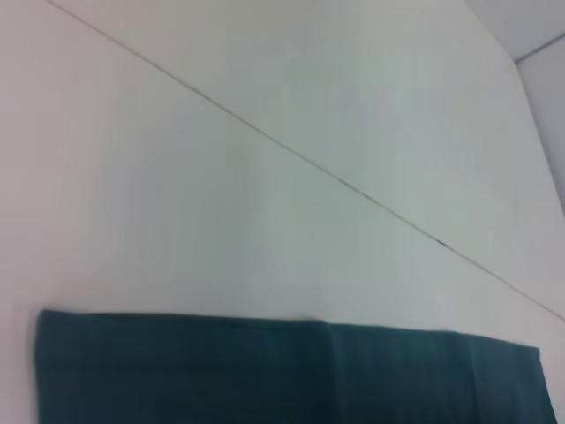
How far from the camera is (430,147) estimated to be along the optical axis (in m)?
0.614

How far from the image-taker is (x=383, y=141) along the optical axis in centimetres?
52.9

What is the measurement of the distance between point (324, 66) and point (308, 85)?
0.047 m

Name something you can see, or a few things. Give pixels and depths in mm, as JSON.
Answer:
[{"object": "table", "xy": [353, 190], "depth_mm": 452}, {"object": "shirt", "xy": [282, 370], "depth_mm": 310}]

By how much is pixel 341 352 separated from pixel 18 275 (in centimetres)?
20.6

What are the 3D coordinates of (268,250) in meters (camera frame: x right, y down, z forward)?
(-0.005, 0.022, 0.343)

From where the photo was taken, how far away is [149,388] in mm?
245

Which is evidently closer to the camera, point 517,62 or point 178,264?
point 178,264

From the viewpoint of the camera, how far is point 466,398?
0.447 metres

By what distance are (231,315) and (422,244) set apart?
0.263 metres

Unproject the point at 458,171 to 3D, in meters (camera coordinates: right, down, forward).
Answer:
(0.218, -0.053, 0.649)

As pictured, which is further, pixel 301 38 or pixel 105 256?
pixel 301 38

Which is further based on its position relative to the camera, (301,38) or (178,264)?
(301,38)

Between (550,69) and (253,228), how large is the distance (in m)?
0.950

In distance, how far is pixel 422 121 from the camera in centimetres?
62.6

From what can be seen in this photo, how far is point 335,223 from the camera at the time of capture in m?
0.411

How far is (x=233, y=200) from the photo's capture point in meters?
0.337

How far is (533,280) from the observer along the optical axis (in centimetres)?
69.3
